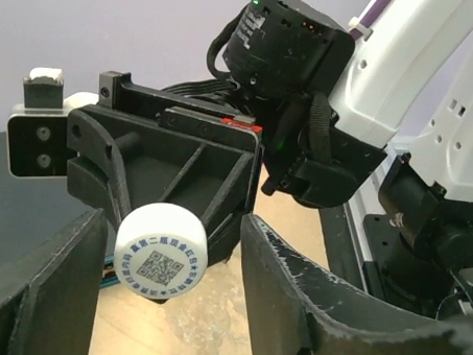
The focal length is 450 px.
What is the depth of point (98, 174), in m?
0.23
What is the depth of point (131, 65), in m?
0.68
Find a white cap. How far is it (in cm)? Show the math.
Location: (160, 257)
Edge pixels: (160, 203), (160, 299)
Apparent size = 299 - 203 = 96 px
Actual size ≈ 3.2 cm
Distance = focal length · actual size / apparent size = 450 · 3.2 / 96 = 15.0 cm
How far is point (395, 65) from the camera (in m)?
0.28
